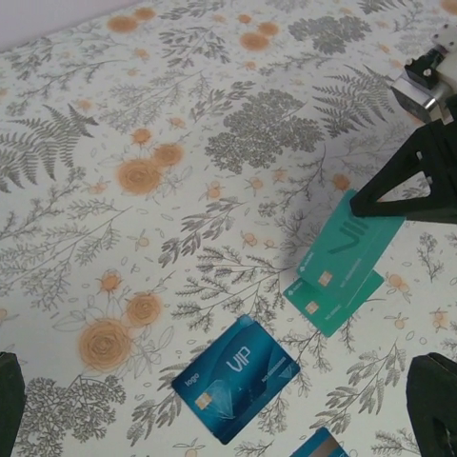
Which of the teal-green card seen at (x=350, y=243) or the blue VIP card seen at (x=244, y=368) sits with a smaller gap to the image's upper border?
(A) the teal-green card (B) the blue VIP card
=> (A) the teal-green card
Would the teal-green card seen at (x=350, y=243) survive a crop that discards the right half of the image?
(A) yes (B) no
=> (B) no
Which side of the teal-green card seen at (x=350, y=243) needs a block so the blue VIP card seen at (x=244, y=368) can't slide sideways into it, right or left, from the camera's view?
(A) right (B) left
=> (B) left
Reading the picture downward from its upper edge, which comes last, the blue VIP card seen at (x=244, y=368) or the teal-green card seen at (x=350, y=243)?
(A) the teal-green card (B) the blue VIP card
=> (B) the blue VIP card
